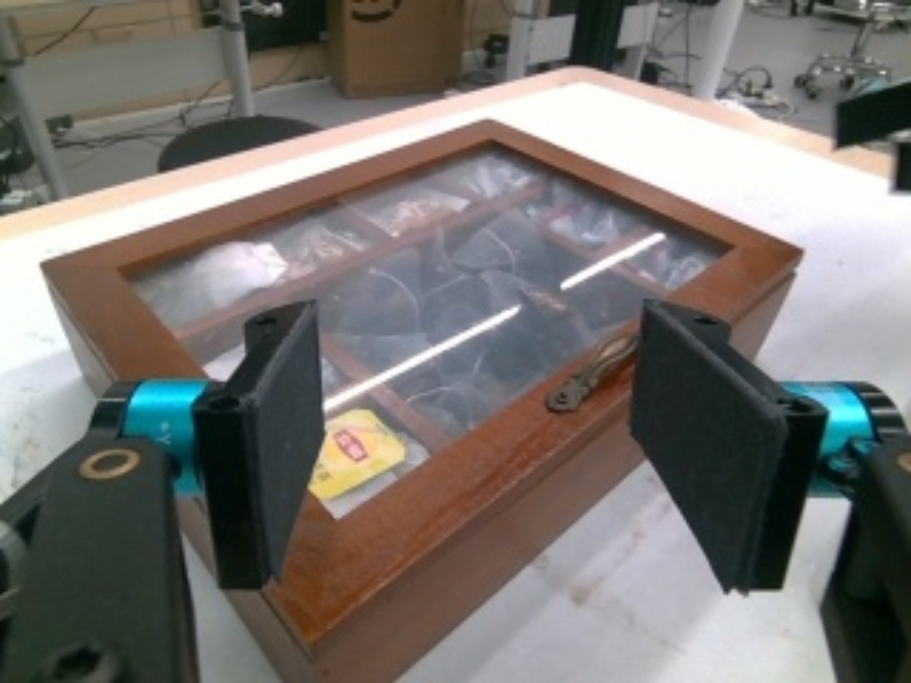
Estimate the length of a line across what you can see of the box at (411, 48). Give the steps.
Physical size ≈ 57.7 cm
Opposite edges: (328, 48), (462, 48)
Size in the image = 462 − 328 = 134 px
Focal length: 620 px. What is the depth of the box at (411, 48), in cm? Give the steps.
Distance from the camera = focal length × physical size ÷ size in the image = 620 × 57.7 ÷ 134 = 267.0 cm
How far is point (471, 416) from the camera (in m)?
0.20
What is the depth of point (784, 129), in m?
0.58
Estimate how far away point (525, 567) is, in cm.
21.4
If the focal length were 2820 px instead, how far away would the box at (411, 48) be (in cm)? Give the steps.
Distance from the camera = focal length × physical size ÷ size in the image = 2820 × 57.7 ÷ 134 = 1214.3 cm
